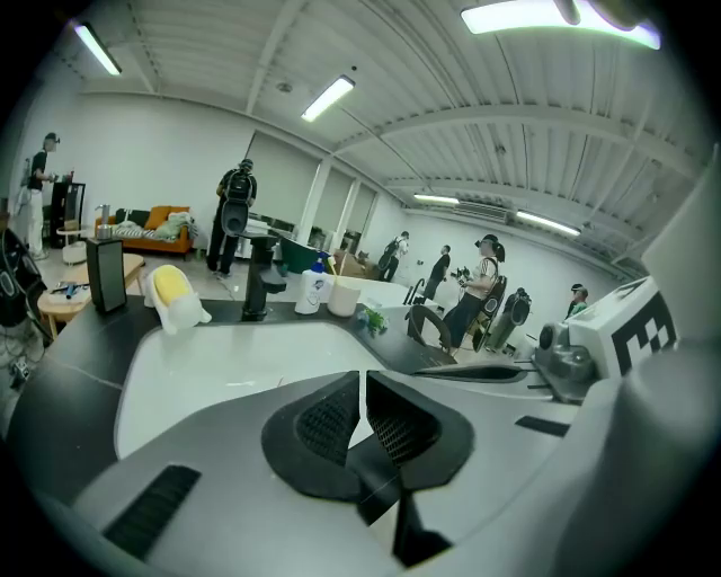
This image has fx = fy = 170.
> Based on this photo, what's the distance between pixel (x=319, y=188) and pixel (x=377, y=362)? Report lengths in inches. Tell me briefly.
Pixel (x=319, y=188) and pixel (x=377, y=362) are 160.7 in apart.
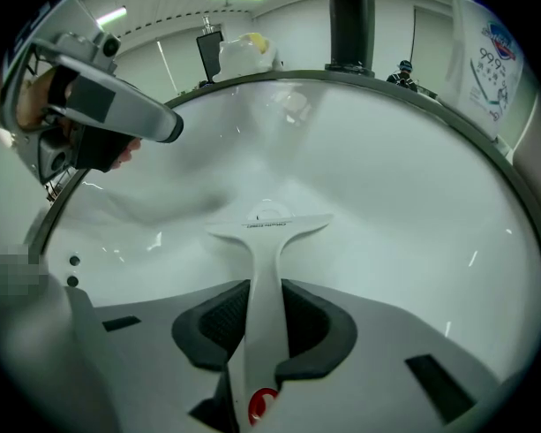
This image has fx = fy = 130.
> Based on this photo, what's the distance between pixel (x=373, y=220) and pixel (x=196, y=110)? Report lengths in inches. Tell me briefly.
Pixel (x=373, y=220) and pixel (x=196, y=110) are 13.0 in apart.
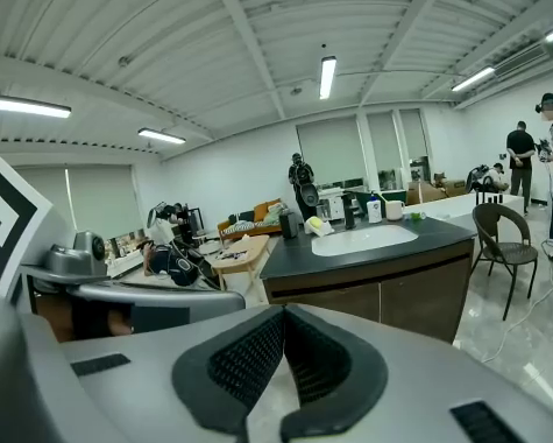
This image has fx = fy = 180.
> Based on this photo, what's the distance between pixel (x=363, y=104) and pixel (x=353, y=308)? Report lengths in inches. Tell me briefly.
Pixel (x=363, y=104) and pixel (x=353, y=308) are 182.8 in apart.
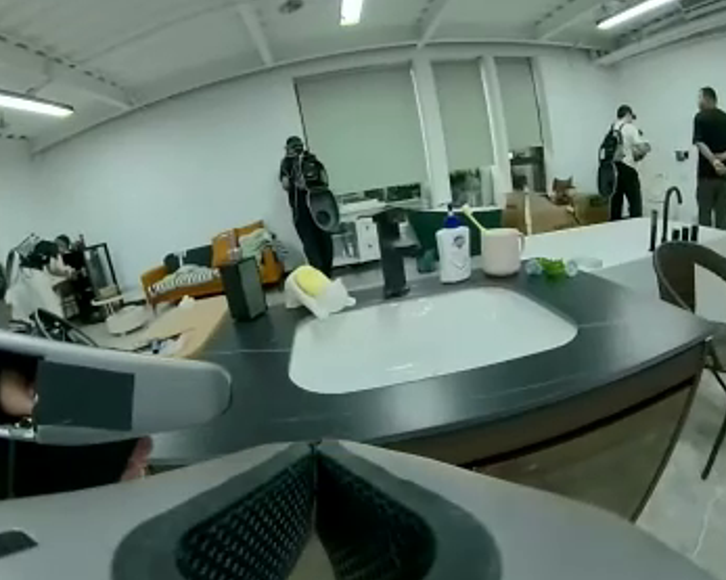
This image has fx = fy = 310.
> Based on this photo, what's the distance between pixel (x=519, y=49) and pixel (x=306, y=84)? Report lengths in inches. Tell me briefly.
Pixel (x=519, y=49) and pixel (x=306, y=84) are 118.0 in apart.
